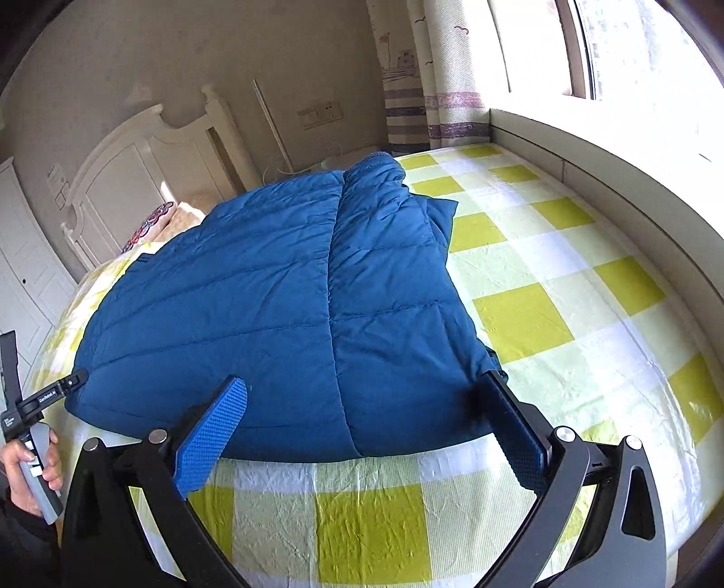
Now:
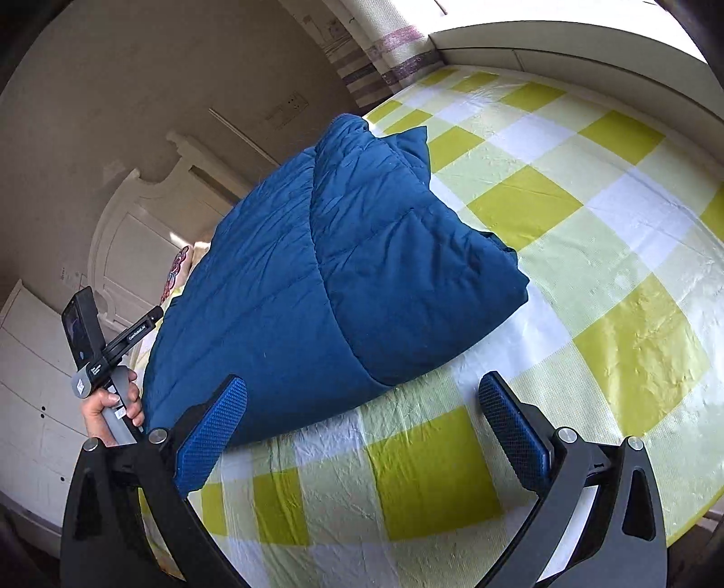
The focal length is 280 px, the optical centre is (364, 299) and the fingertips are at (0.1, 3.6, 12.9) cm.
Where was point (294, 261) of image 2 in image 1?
[304, 302]
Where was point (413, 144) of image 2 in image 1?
[441, 216]
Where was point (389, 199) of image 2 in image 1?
[418, 281]
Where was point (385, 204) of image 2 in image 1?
[413, 285]
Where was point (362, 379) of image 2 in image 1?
[344, 446]
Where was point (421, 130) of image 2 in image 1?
[453, 204]
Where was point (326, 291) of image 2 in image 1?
[333, 351]
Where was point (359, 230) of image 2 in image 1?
[382, 303]
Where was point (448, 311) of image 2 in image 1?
[441, 416]
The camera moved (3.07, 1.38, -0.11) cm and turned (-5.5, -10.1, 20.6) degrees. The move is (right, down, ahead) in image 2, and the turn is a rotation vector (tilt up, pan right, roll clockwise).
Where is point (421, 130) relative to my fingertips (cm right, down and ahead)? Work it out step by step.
Match in image 1: (453, 204)
Lens distortion: too large to triangulate
Depth by eye: about 23.4 cm
Right of the camera: about 5.7 cm
Down from the camera: about -16.7 cm
Offset = (right, down, depth) - fingertips = (5.7, -16.7, 23.4) - (0.1, 3.6, 12.9) = (5.6, -20.3, 10.5) cm
Between the fingers? no
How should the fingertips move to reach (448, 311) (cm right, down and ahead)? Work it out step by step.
Match in image 1: (441, 416)
Lens distortion: too large to triangulate
Depth by eye: about 11.0 cm
Right of the camera = (x - centre x) * depth / focal length = (448 - 364) * 11.0 / 280 = 3.3 cm
Down from the camera = (y - centre y) * depth / focal length = (311 - 299) * 11.0 / 280 = 0.5 cm
Offset = (right, down, depth) - fingertips = (3.3, 0.5, 11.0) - (0.1, 3.6, 12.9) = (3.2, -3.1, -1.9) cm
Between the fingers? no
